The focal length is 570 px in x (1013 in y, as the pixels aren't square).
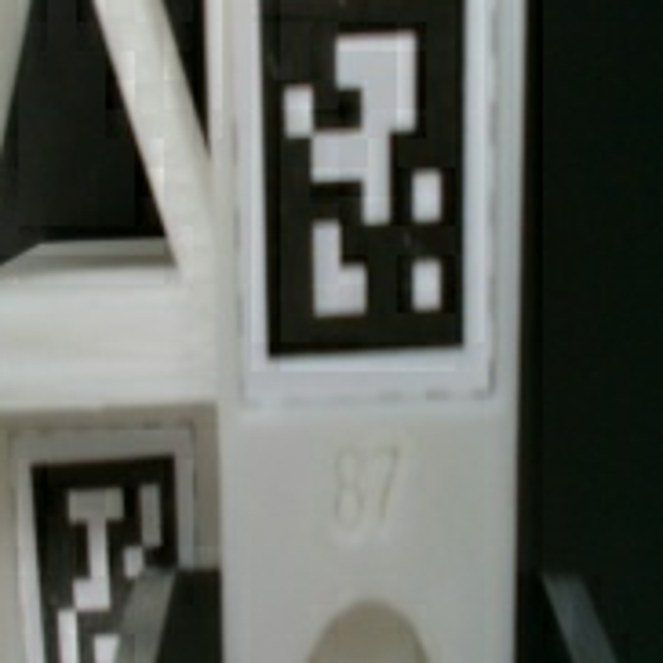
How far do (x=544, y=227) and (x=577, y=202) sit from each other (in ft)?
0.037

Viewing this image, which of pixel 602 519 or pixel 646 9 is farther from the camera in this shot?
pixel 602 519

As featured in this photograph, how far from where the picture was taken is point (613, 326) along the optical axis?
7.59 inches

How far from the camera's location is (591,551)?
0.202m

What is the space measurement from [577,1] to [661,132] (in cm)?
3.7

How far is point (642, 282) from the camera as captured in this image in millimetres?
192

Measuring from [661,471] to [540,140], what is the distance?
78 mm

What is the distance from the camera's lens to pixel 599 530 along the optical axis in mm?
201

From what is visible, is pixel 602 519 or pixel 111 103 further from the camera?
pixel 602 519

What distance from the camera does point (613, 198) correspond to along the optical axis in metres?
0.188

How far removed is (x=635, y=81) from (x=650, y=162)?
0.015 metres

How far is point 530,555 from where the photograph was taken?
0.199 metres

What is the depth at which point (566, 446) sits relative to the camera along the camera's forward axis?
19.7cm

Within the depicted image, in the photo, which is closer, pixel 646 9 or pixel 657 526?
pixel 646 9

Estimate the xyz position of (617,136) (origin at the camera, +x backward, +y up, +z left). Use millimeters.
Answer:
(-185, 35, -91)

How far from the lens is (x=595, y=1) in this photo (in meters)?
0.179

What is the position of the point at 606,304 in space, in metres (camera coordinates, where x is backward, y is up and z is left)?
(-0.192, 0.005, -0.090)

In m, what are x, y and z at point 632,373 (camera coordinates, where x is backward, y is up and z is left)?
(-0.195, -0.008, -0.100)

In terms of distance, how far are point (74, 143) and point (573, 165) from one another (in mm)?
155

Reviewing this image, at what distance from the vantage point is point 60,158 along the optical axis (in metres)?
0.171

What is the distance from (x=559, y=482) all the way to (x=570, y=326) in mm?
30
